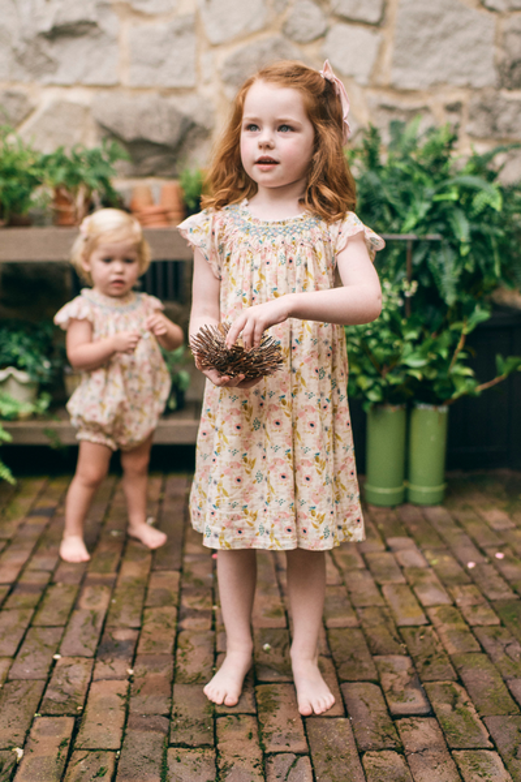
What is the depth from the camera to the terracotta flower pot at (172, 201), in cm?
364.8
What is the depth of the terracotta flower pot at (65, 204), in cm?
348.0
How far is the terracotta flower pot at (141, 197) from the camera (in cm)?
363.3
